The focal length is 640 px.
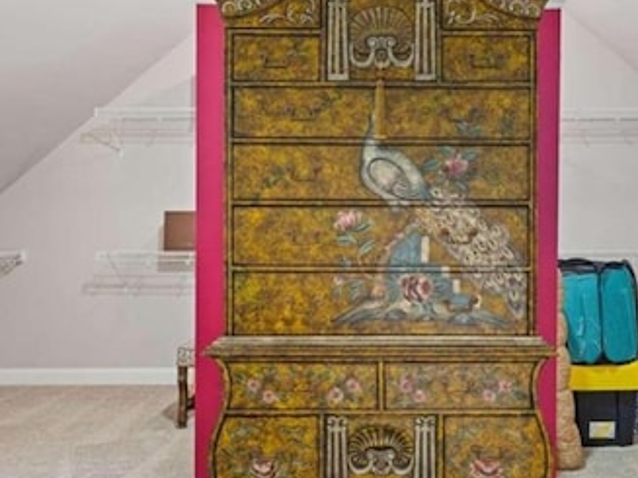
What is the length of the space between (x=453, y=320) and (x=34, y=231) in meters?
4.05

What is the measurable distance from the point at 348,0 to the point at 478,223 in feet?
2.30

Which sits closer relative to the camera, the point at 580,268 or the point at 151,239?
the point at 580,268

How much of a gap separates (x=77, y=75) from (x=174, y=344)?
1967 millimetres

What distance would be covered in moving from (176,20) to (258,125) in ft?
9.17

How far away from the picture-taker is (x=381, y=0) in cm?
173

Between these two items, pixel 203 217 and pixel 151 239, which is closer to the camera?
pixel 203 217

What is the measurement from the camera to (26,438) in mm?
3779

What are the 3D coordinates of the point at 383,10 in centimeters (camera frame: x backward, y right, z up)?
(-173, 18, 62)

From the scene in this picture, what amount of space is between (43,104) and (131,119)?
0.73 m

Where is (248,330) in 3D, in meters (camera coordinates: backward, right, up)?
(-1.76, -0.18, -0.25)

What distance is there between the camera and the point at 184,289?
4837mm

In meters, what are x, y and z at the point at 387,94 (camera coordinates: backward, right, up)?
(-1.74, 0.19, 0.40)

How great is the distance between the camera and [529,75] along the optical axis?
5.48ft

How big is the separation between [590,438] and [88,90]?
375 centimetres

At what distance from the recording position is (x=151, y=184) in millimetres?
4847

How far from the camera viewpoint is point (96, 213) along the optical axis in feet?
16.1

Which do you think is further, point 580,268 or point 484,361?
point 580,268

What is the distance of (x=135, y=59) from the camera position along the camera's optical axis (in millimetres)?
4420

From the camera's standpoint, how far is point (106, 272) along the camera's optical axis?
4907 mm

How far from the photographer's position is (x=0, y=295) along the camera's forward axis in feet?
16.4

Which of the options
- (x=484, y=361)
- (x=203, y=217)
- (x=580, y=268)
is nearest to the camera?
(x=484, y=361)

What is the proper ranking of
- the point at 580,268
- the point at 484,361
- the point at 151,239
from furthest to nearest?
the point at 151,239, the point at 580,268, the point at 484,361
